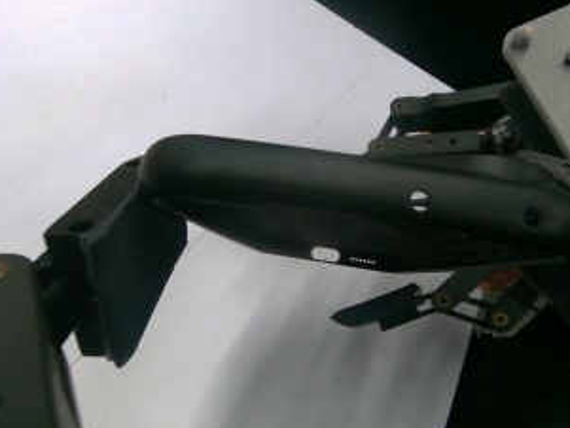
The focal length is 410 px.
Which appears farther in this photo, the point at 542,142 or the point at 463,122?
the point at 463,122

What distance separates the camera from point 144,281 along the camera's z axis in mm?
92

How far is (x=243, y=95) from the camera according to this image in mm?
375

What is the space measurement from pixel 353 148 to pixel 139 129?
18.4cm

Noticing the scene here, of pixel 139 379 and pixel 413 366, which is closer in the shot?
pixel 139 379

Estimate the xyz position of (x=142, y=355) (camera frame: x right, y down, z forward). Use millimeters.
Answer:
(-78, 78, 234)

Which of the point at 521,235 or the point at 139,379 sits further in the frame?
the point at 139,379

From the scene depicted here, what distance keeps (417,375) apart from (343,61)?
0.334 m

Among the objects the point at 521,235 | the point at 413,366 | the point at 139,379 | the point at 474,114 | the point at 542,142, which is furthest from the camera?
the point at 413,366

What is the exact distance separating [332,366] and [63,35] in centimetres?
33.8

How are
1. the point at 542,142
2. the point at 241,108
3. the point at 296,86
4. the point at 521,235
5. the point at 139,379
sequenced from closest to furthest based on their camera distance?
the point at 521,235
the point at 542,142
the point at 139,379
the point at 241,108
the point at 296,86

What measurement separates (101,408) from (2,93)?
0.230 m

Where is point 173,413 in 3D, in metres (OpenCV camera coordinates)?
(-0.058, 0.106, 0.222)

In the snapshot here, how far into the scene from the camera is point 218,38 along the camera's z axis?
41.0 centimetres

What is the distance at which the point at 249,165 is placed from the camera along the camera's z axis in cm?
7.6

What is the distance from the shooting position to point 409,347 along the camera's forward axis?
0.282 meters

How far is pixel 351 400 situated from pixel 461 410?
3.33 inches

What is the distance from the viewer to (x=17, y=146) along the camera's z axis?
28.4cm

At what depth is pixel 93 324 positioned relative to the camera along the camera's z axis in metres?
0.081

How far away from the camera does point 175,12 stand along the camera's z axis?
41.4cm

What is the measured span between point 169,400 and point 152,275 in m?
0.160

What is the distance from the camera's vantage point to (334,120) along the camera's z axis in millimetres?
394

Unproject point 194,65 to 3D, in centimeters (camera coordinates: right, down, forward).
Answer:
(-8.2, -13.5, 37.9)
